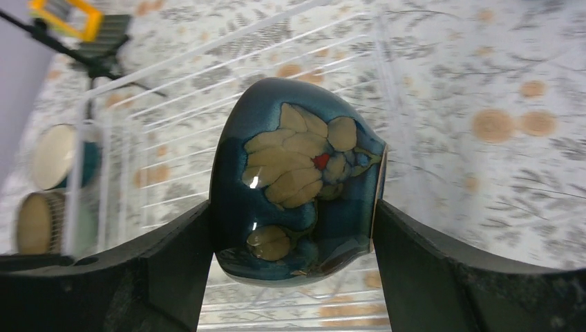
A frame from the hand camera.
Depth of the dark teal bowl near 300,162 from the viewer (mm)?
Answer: 125 millimetres
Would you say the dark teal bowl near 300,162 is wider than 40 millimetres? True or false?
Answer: true
